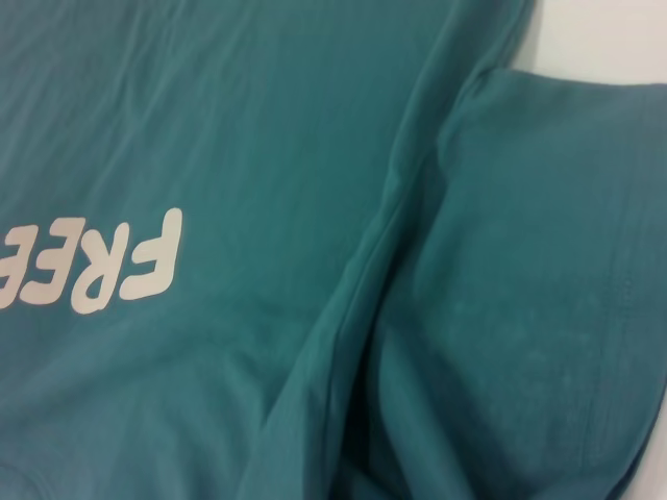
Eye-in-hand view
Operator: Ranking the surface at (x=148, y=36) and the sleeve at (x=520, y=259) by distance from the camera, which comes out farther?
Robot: surface at (x=148, y=36)
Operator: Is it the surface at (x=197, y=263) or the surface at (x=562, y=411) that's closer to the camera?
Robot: surface at (x=562, y=411)
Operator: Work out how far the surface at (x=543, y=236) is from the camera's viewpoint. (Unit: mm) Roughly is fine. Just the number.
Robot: 227
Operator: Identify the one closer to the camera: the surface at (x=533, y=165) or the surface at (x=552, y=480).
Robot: surface at (x=552, y=480)
